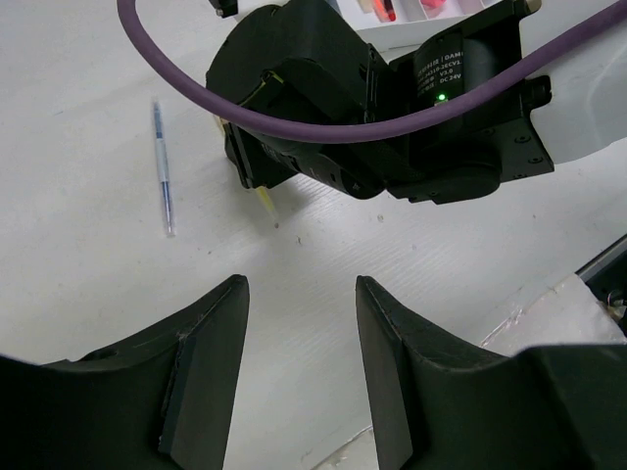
[request] does the gripper need to shift left to line up with the blue pen
Return a boolean.
[reply] true
[request] Tell me the along-axis distance from the gripper's tips to the blue pen. Answer in inches. Just the number.
[reply] 9.4
